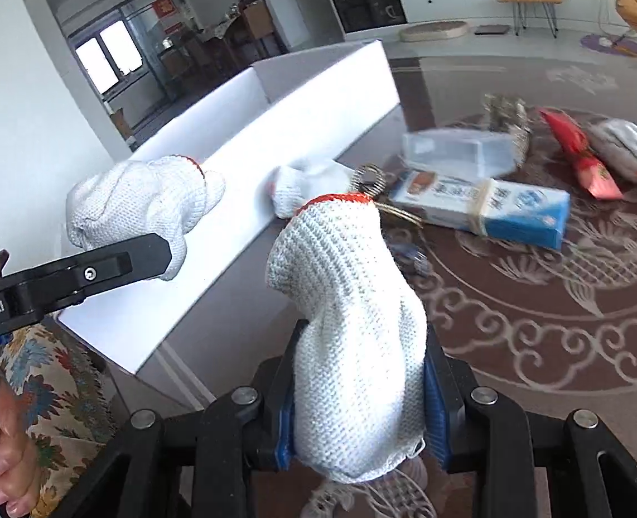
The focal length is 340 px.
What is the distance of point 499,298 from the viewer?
0.675 feet

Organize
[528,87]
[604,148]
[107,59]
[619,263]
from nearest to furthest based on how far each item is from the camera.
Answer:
1. [619,263]
2. [604,148]
3. [528,87]
4. [107,59]

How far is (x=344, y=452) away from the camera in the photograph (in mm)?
80

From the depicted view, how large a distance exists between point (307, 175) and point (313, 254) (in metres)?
0.23

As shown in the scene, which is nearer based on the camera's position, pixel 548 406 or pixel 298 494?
pixel 548 406

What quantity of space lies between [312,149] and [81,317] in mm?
305

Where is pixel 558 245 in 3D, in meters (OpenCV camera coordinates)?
(0.163, -0.007, 0.194)

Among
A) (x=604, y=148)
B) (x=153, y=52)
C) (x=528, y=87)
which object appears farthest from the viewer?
(x=153, y=52)

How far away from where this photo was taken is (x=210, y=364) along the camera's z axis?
10.87 inches

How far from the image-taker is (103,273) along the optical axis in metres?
0.14

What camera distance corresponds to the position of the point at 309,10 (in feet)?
13.19

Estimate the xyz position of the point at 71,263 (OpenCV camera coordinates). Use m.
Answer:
(-0.118, 0.004, 0.132)

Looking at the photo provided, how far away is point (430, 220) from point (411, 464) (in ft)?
0.61

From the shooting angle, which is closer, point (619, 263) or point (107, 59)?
point (619, 263)

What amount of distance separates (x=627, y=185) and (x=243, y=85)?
638mm

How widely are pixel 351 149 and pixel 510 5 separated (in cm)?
278.9

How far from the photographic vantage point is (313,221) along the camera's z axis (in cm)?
11.9

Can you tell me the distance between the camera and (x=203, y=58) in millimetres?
4002

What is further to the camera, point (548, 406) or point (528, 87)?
point (528, 87)

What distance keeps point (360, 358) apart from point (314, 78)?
1.147 ft

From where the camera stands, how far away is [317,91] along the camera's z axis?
362 millimetres

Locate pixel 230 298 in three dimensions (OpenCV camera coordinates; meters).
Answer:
(-0.084, 0.038, 0.318)

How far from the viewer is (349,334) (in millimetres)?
95
